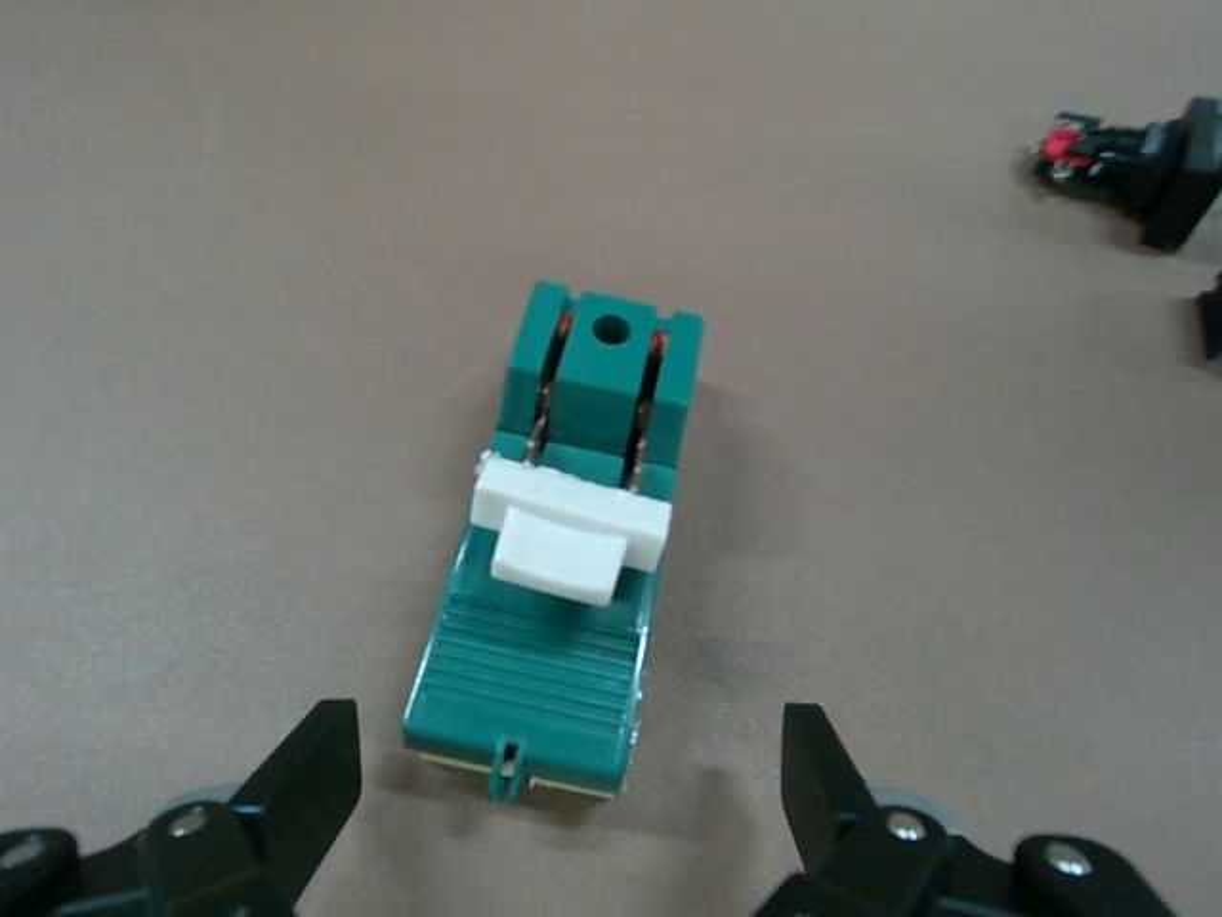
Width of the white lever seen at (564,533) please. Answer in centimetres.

2.3 centimetres

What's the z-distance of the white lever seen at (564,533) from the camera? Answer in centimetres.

13.8 centimetres

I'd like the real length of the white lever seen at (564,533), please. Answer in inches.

1.4 inches

